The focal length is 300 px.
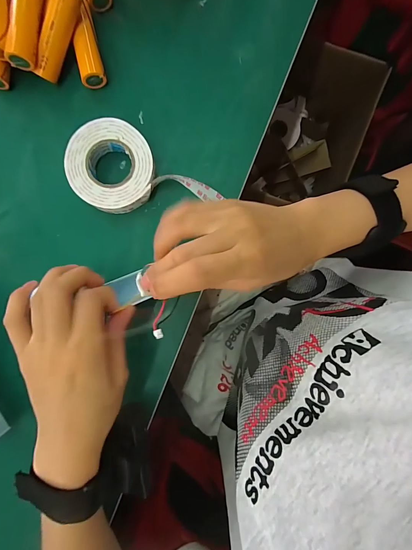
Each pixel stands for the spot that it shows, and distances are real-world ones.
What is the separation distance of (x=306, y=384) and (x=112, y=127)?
0.265 meters

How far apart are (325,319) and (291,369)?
47mm

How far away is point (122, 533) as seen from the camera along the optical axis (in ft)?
1.982

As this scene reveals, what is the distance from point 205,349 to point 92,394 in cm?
26.9

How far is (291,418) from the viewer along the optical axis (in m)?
0.215

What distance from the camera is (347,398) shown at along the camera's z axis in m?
0.192

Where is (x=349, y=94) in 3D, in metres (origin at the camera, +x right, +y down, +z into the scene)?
(0.318, -0.400, 0.664)

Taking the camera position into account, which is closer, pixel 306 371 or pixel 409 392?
pixel 409 392

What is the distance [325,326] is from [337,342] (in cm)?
2.2

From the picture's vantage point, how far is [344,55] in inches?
24.66

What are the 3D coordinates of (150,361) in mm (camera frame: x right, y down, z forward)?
(-53, 83, 289)

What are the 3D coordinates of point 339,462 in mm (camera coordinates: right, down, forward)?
(80, 113, 181)

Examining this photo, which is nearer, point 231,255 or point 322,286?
point 231,255

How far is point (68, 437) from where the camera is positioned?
203 mm

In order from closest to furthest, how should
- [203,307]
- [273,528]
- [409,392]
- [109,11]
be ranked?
[409,392]
[273,528]
[109,11]
[203,307]

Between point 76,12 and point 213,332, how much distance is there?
0.404m

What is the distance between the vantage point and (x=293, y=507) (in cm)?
18.9

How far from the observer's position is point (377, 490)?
0.165m

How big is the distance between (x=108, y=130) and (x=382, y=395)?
289 mm

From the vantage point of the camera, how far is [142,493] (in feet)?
0.814

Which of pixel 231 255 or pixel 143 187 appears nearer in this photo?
pixel 231 255

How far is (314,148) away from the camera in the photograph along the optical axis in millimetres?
713

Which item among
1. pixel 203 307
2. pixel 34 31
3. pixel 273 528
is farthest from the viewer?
pixel 203 307
